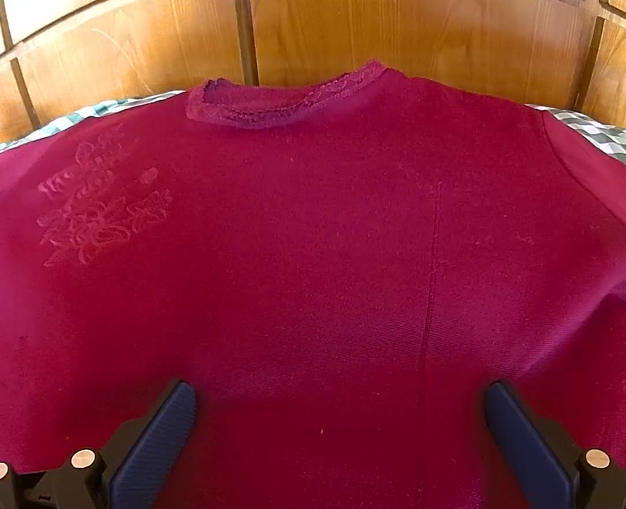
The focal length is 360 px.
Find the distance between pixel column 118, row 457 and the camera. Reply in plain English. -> The camera is 62 mm from pixel column 118, row 457.
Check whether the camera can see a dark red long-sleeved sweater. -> Yep
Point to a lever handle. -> I'd need a view that shows the lever handle, and this one doesn't.
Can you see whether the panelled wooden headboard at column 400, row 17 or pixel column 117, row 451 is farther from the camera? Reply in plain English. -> It's the panelled wooden headboard at column 400, row 17.
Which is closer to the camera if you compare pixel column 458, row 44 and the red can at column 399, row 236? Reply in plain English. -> I don't see the red can anywhere in the frame.
